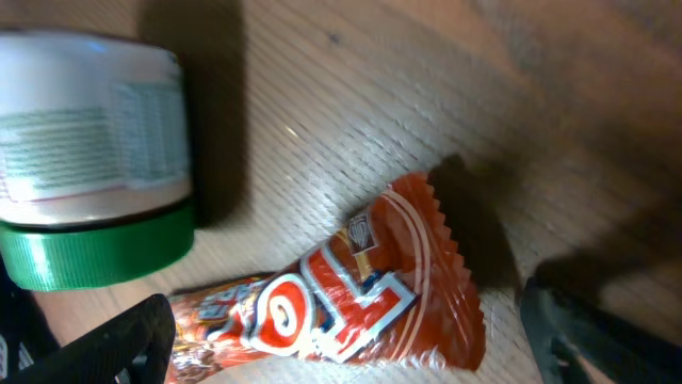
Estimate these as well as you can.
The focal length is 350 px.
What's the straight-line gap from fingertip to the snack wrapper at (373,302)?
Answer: 1 centimetre
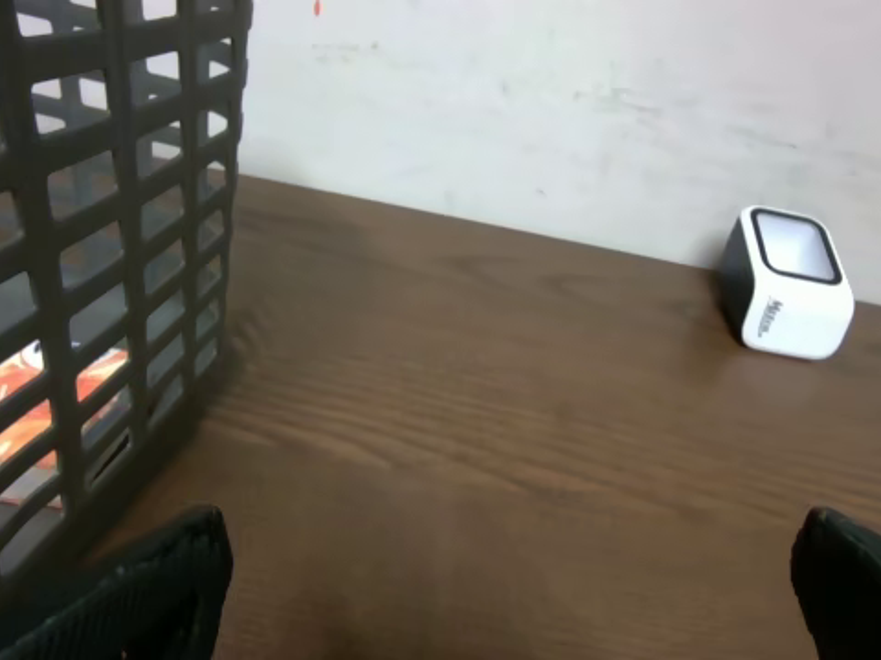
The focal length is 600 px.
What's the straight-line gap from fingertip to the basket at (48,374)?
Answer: 16 centimetres
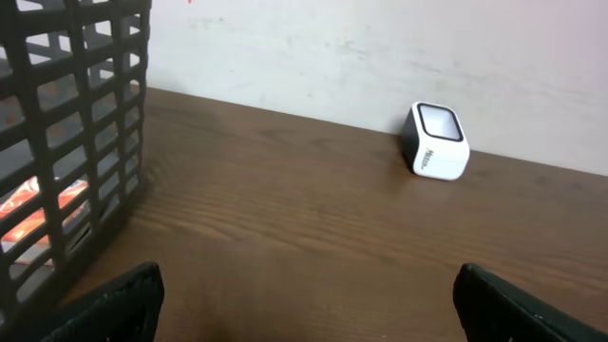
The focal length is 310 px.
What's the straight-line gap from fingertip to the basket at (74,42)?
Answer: 18 centimetres
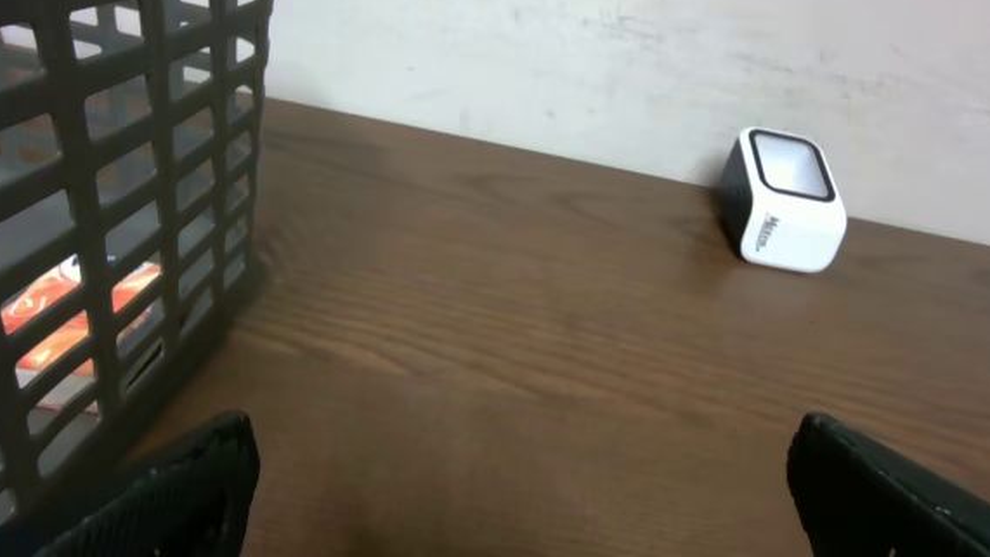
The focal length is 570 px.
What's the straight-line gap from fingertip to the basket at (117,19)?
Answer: 33 centimetres
